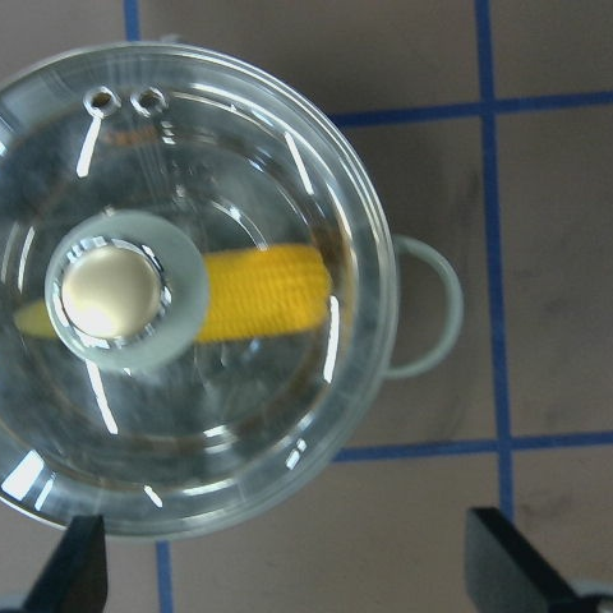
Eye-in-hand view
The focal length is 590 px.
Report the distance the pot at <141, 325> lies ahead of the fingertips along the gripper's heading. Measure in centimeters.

Around 7.6 centimeters to go.

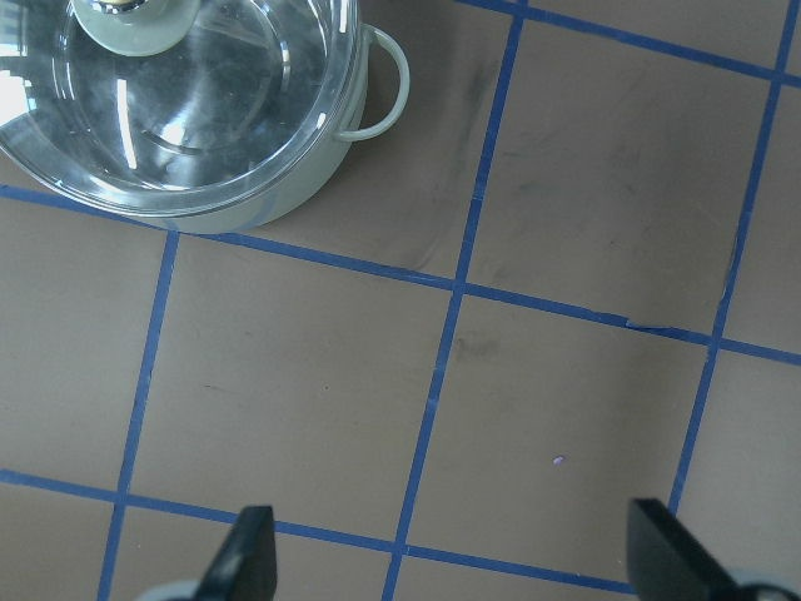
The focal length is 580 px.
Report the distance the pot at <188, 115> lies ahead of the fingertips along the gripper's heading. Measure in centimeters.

Around 26.5 centimeters to go.

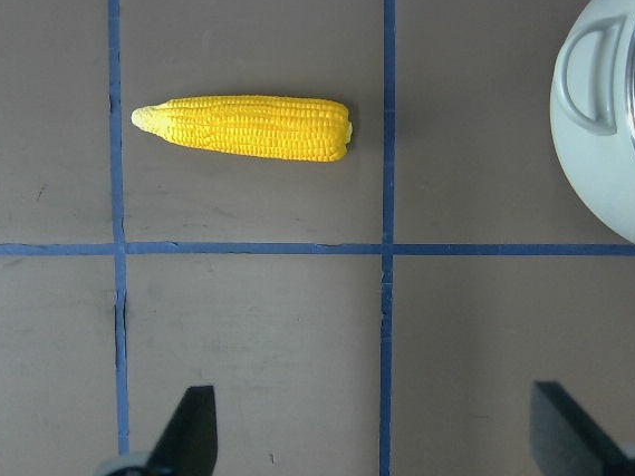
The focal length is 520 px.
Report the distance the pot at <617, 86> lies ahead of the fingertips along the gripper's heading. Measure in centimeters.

Around 18.3 centimeters to go.

